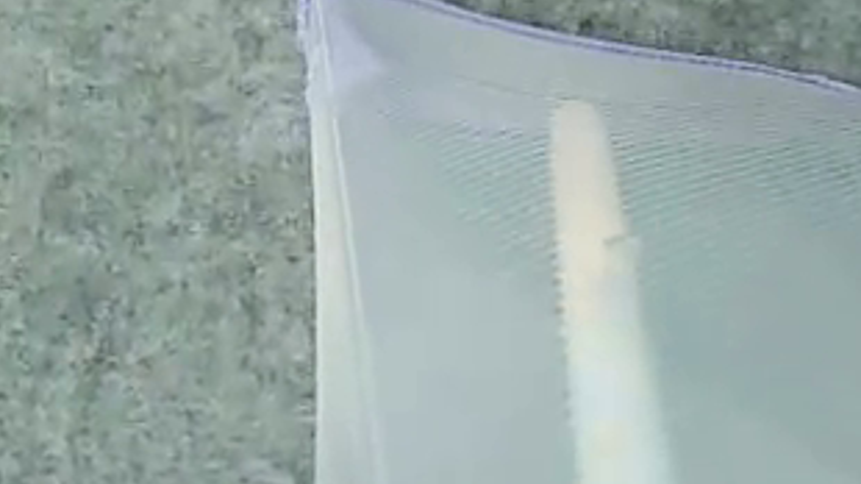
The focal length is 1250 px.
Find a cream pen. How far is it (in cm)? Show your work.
Position in the image: (612, 382)
Edge pixels: (568, 382), (653, 370)
Apparent size = sqrt((653 - 568)^2 + (382 - 370)^2) = 86 px
Actual size: about 1.7 cm
Distance from the camera = focal length * actual size / apparent size = 1250 * 1.7 / 86 = 24.7 cm
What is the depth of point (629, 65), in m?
0.258
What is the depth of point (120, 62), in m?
0.262
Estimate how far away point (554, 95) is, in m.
0.250
